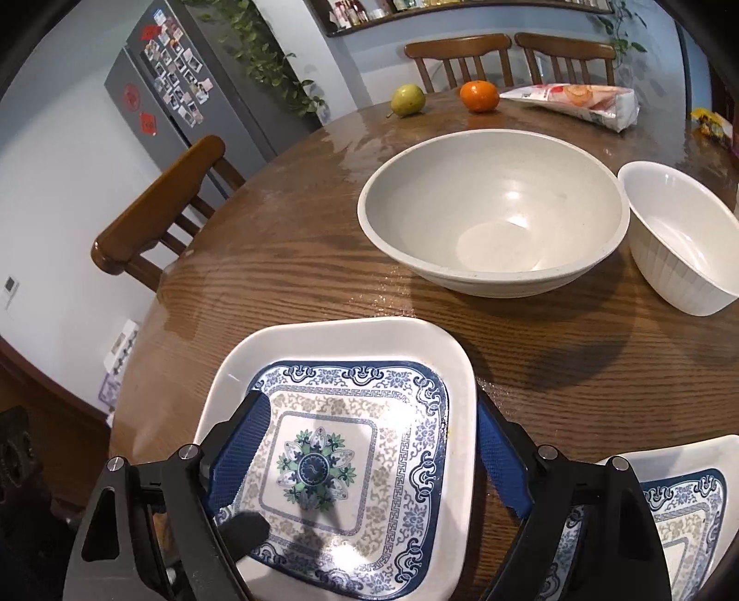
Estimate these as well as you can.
Operator: Quick one: depth of the spot at pixel (383, 365) (cm)?
Robot: About 14.4 cm
Operator: Compare the depth of the spot at pixel (370, 267) and the spot at pixel (372, 121); which is closer to the camera?
Robot: The spot at pixel (370, 267)
Operator: Depth reading at the spot at pixel (539, 496) (cm)?
Robot: About 5.2 cm
Operator: Ranking the spot at pixel (302, 426) and the spot at pixel (323, 175) by distance from the camera, which comes out farther?
Robot: The spot at pixel (323, 175)
Operator: Not the pixel distance, the real one: how far is the spot at pixel (456, 326) from the spot at pixel (372, 121) (cm)?
Robot: About 48.1 cm
Operator: Straight-line distance, the spot at pixel (370, 267) to the spot at pixel (323, 175) (cm)?
Robot: About 21.6 cm
